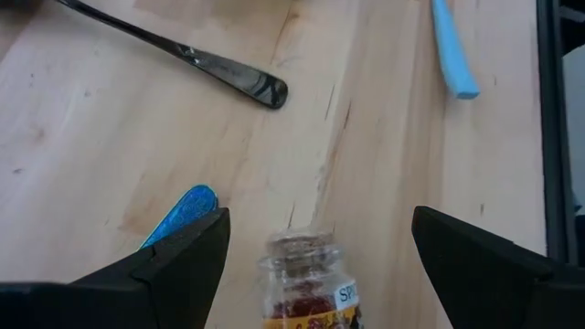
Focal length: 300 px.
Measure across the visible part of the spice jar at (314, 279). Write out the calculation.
Physical span ≈ 3.4 cm
Opposite edges: (266, 282), (351, 277)
Span in the image = sqrt((351 - 266)^2 + (282 - 277)^2) = 85 px
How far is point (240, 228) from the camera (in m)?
0.147
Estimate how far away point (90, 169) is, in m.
0.144
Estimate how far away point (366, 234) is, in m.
0.157
